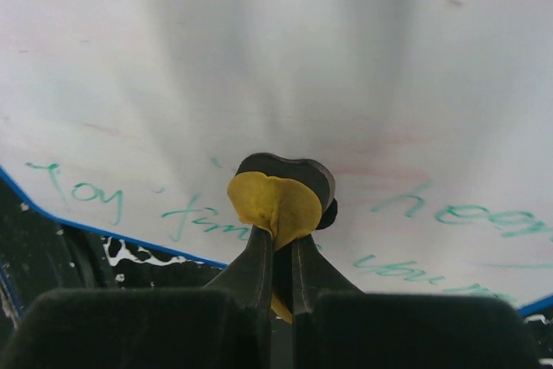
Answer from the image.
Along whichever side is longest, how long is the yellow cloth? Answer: Roughly 0.032 m
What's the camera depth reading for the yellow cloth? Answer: Roughly 0.118 m
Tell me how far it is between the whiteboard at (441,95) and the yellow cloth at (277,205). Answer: Roughly 0.118 m
